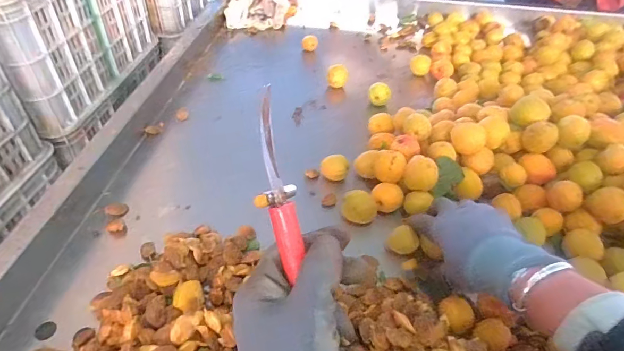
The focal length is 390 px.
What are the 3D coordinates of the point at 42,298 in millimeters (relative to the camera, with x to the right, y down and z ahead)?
(-291, 133, 412)

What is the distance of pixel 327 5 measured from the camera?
3.304 feet

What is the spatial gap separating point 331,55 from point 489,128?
42.2 centimetres

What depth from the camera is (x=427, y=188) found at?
1.644 feet

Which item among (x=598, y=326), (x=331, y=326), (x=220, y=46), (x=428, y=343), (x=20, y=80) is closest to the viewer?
(x=331, y=326)

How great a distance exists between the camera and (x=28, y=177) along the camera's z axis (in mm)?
732

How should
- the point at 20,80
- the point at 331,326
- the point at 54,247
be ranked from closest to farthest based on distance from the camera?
the point at 331,326 < the point at 54,247 < the point at 20,80

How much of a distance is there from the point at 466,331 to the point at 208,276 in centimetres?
28.0

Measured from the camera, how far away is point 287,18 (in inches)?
39.64

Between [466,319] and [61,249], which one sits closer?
[466,319]

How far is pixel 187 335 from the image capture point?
356mm

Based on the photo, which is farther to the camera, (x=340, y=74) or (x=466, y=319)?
(x=340, y=74)

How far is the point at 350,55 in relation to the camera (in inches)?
33.88

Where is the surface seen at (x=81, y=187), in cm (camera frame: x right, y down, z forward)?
(-28.7, 1.4, 47.7)

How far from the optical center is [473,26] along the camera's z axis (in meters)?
0.915

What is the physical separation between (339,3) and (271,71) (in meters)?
0.351

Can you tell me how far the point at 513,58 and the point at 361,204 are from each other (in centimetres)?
55.7

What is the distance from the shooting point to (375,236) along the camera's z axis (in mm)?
512

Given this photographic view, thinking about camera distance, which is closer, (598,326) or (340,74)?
(598,326)

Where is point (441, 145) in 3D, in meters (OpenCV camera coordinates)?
(0.176, -0.041, 0.530)

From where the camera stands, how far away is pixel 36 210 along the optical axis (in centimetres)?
43.4

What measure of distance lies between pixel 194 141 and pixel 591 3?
1.286 meters

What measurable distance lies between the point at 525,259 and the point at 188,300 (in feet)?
1.028
